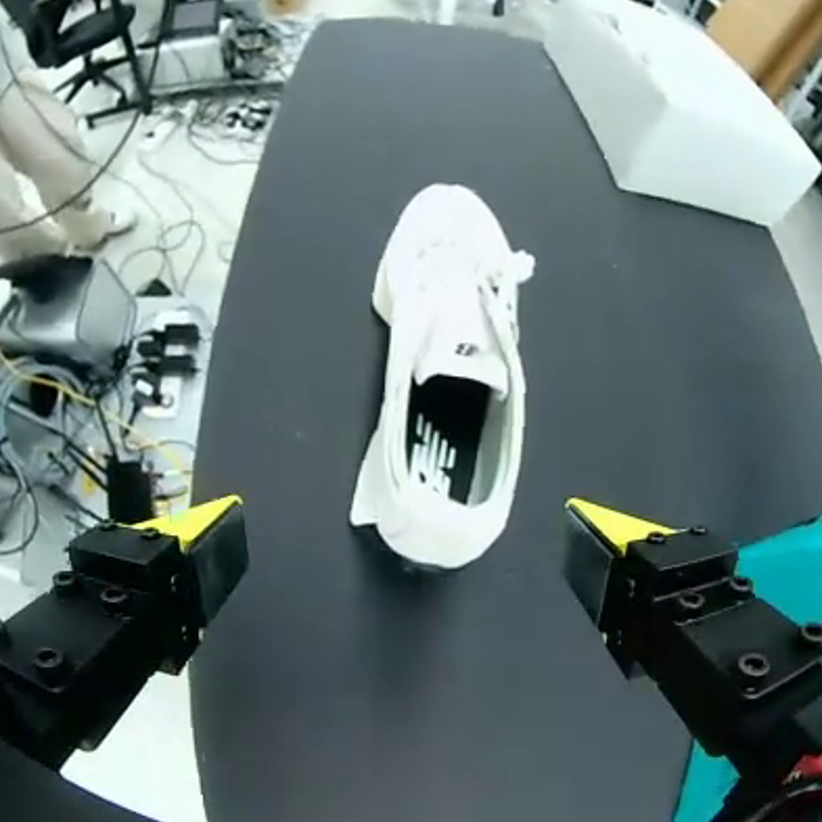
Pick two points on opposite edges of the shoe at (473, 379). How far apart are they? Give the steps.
True size ≈ 7.3 cm
Endpoints: (388, 371), (523, 385)
Size in the image = sqrt((523 - 388)^2 + (385 - 371)^2) = 136 px
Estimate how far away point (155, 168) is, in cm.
138.6
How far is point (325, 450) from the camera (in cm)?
30.1
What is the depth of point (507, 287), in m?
0.28
